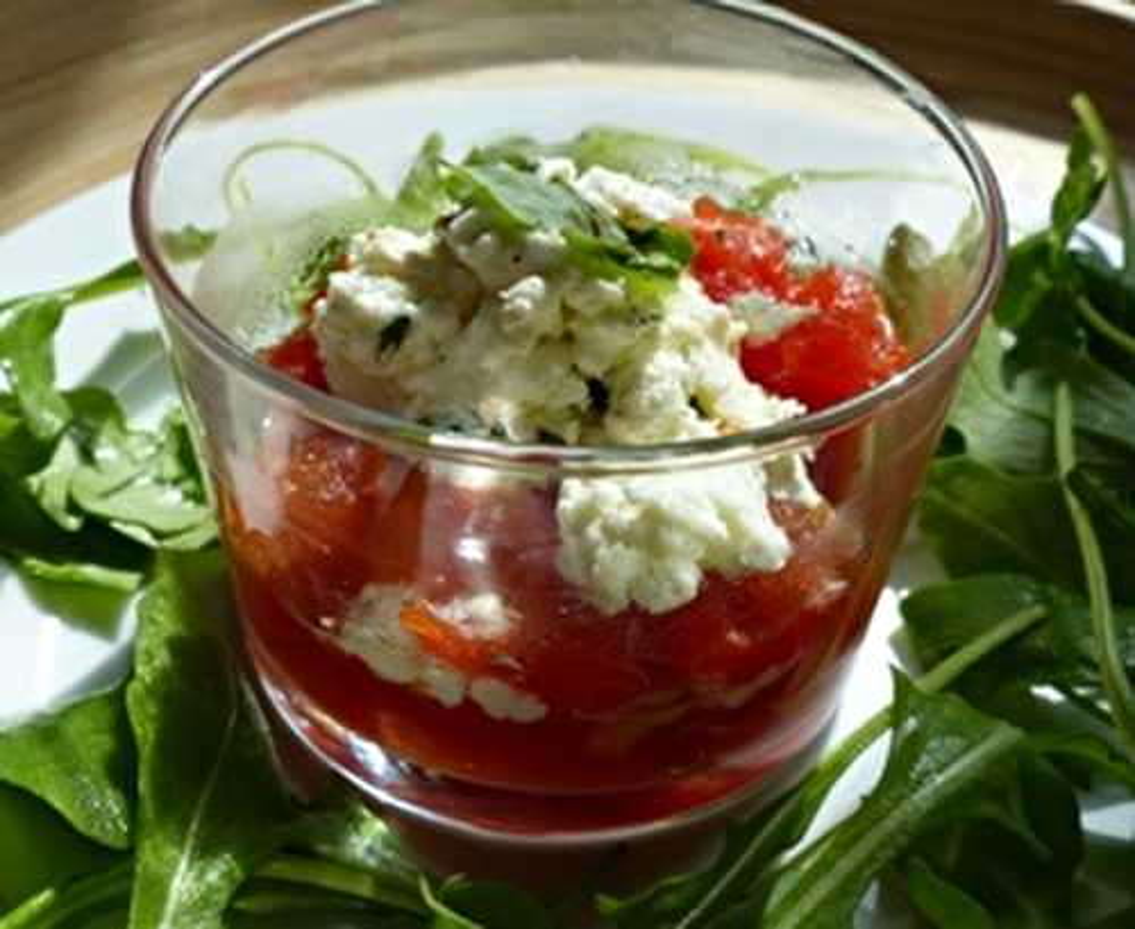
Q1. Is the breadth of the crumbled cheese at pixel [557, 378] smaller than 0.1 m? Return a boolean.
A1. True

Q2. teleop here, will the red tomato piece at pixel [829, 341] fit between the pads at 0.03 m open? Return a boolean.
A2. True

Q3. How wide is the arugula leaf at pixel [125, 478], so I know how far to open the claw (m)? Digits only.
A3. 0.019

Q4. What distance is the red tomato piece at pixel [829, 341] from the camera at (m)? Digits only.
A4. 0.305

